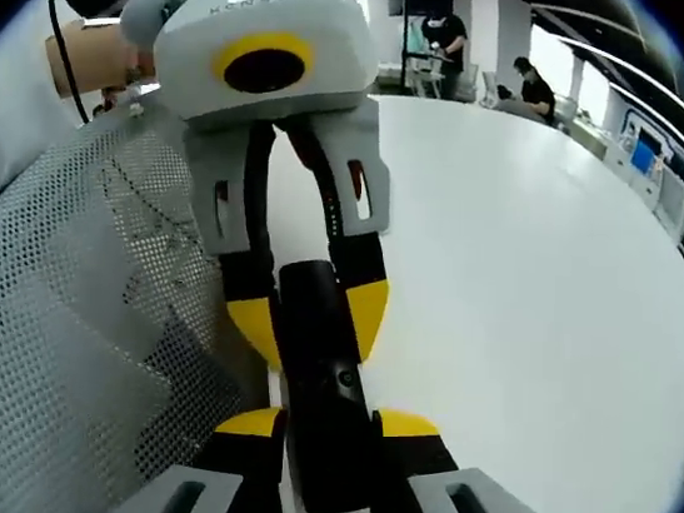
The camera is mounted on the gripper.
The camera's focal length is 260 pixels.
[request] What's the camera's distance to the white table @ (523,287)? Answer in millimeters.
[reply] approximately 178mm
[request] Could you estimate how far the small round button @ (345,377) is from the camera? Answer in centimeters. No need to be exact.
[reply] approximately 11cm
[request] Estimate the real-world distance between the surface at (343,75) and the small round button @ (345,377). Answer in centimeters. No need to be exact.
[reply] approximately 12cm
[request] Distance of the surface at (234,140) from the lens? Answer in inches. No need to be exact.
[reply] approximately 4in
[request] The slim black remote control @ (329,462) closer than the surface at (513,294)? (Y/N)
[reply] Y
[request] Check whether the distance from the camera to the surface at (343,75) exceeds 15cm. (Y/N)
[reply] N
